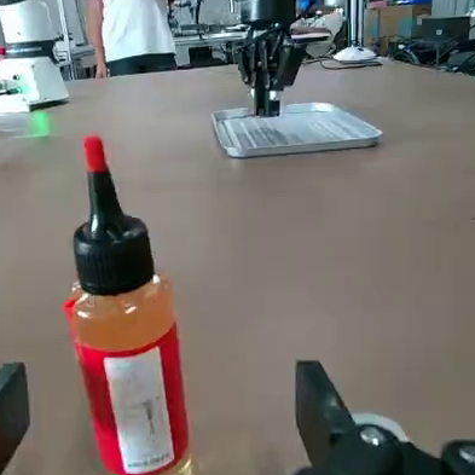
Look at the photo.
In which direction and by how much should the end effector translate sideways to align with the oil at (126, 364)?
It comes to 1.0 cm to the left.
